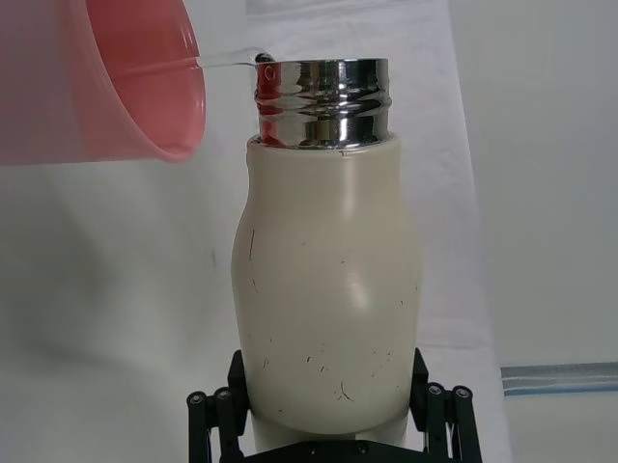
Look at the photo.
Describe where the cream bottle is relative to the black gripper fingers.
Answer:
The cream bottle is between the black gripper fingers.
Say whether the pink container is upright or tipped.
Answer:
tipped on its side
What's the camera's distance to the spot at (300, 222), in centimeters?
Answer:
11.8cm
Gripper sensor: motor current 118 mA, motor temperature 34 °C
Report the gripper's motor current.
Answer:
118 mA
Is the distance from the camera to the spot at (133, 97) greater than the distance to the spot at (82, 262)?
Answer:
nope
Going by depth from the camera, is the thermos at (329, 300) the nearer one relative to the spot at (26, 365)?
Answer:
yep
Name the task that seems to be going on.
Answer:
pouring liquid into a bottle
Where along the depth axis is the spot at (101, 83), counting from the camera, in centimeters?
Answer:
8.9cm
